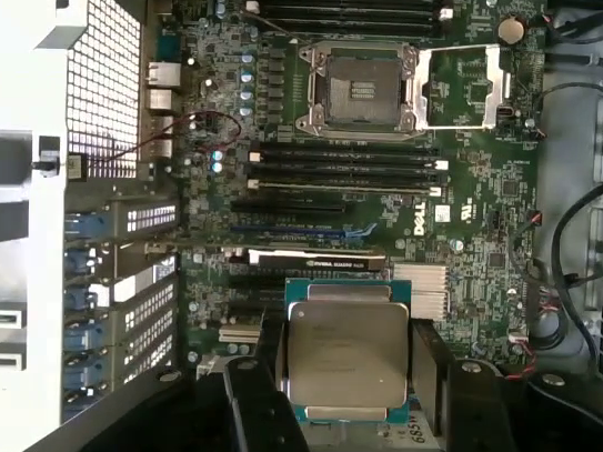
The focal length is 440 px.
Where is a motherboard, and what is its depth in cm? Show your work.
Position in the image: (361, 140)
Opposite edges: (172, 171), (535, 171)
Size in the image = 535 - 172 = 363 px
Real size: about 29.2 cm
Distance = focal length * real size / size in the image = 440 * 29.2 / 363 = 35.4 cm
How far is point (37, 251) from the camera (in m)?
0.206
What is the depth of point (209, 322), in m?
0.357
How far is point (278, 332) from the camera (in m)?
0.143
